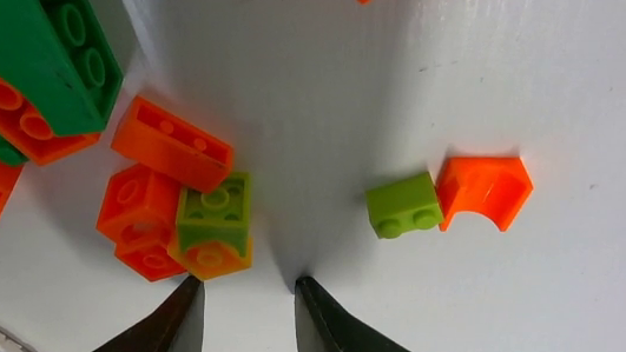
how far and which way, in camera directions (left/right, up/down, forward/back), is the lime brick at x=403, y=205 from the orange arch at x=485, y=188? Answer: 0.7 inches to the left, then 0.1 inches down, then 0.0 inches forward
Quick one: is the lime brick at x=403, y=205 closer to the lens than the large green brick at x=25, y=10, or farther? Answer: farther
Find the lime brick at x=403, y=205 in the image. Is the large green brick at x=25, y=10 to the right or left of it? Answer: left
Tell me whether the large green brick at x=25, y=10 needs to go down or up in the image to reach the orange arch. Answer: down
Is the lime brick at x=403, y=205 too wide for the jaws at an opening of 1.3 inches? Answer: nope
